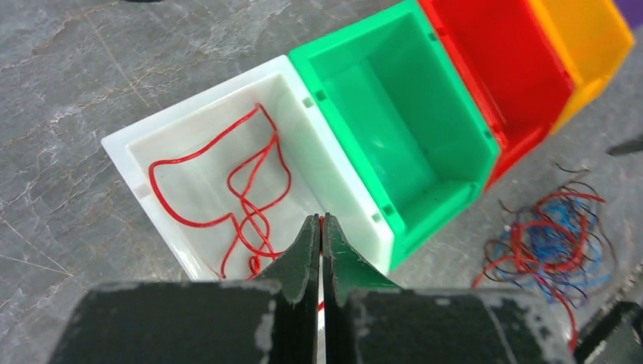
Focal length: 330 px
Operator: How far is the spot at <187, 218> from me, looking through this camera?
Robot: 250 millimeters
Operator: Can you tell how much farther the camera is from the spot at <490, 232> than from the spot at <160, 152>?
Robot: 139 millimeters
Operator: Tell me how far into the scene the spot at <14, 236> sits, measured from the camera.
Robot: 218 millimeters
Operator: distance from camera to the spot at <28, 243>?
Robot: 220 millimeters
Operator: Estimate, in the real 3D scene, the distance from the spot at <14, 236> to the spot at <481, 135>.
Robot: 345 millimeters
Operator: Depth of the spot at <481, 135> from the viewer?
Robot: 261 millimeters
Operator: I want to know how far the spot at <224, 136> is from the camera.
Robot: 264 millimeters
